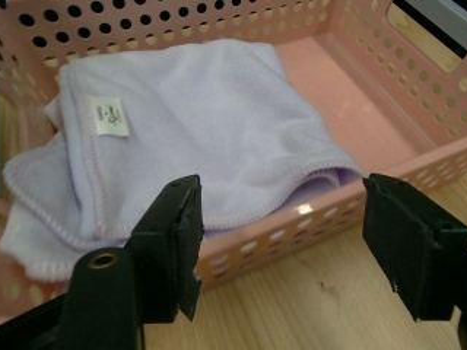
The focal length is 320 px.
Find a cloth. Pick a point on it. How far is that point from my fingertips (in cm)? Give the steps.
Where the fingertips would meet: at (281, 193), depth ~ 11.2 cm
Cloth: at (196, 115), depth ~ 21.1 cm
Ahead = object depth - fingertip depth = 21.1 - 11.2 = 9.9 cm
Right of the fingertips ~ -4.9 cm
Down from the fingertips ~ -4.6 cm
Total distance = sqrt(ahead**2 + right**2 + down**2) = sqrt(9.9**2 + (-4.9)**2 + (-4.6)**2) = 12.0 cm
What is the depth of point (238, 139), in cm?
20.7
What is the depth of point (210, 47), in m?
0.235
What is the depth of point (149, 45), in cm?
26.0
